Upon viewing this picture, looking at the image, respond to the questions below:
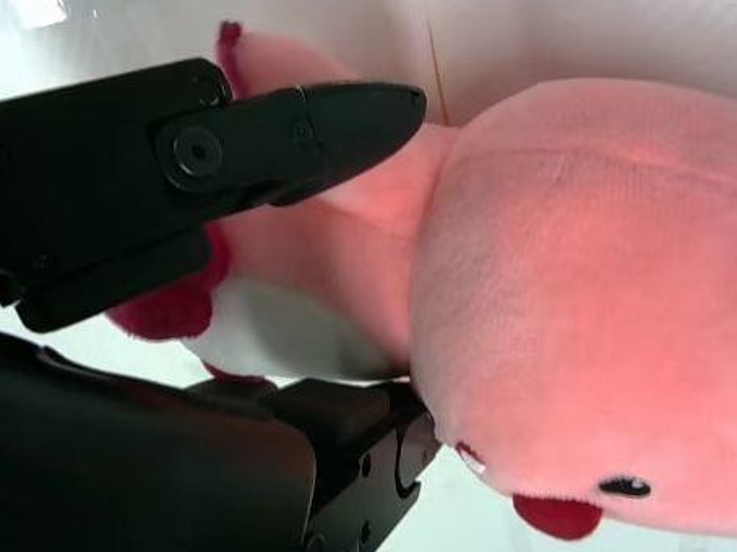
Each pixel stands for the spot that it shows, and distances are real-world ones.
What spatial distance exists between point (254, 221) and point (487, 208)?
0.165ft

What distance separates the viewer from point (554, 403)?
0.12 metres

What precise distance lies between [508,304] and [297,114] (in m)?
0.05

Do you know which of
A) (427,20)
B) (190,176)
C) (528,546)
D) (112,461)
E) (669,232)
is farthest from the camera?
(528,546)

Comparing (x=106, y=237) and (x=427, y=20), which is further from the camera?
(x=427, y=20)

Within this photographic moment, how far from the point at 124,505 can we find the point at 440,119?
15.4cm

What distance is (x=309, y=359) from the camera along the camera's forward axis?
14.8 centimetres

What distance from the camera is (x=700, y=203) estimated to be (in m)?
0.12

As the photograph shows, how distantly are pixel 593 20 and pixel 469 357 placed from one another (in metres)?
0.10

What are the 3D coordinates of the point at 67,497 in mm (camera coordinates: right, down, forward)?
(-29, 21, 59)

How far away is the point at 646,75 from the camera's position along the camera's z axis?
17.0cm

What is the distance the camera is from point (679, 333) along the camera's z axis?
117mm

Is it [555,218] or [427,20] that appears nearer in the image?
[555,218]

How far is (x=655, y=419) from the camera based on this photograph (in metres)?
0.12

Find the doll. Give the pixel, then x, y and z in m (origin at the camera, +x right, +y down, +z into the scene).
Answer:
(622, 348), at (0.046, 0.013, 0.119)

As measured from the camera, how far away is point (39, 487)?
0.188 ft

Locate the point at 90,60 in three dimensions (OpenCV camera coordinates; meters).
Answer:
(-0.091, -0.070, 0.205)

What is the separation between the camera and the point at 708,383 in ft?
0.38
